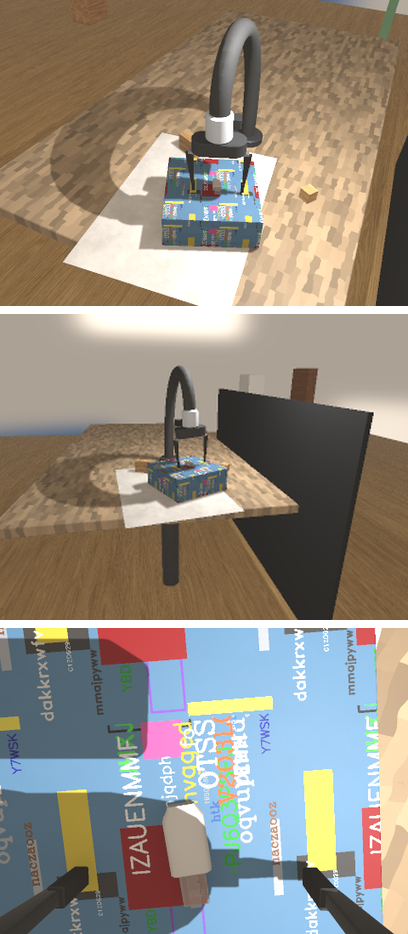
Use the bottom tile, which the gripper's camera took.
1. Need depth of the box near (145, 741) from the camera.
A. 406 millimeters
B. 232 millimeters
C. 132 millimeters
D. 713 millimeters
C
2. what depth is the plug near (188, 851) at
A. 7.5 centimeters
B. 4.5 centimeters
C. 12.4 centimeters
C
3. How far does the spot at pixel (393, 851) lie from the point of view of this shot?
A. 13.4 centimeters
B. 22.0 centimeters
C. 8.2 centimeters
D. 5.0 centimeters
B
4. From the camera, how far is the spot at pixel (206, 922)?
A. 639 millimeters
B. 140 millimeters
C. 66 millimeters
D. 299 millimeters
B
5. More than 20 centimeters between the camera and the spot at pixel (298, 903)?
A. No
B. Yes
A
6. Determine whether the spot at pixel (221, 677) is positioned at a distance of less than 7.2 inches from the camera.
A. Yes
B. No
A
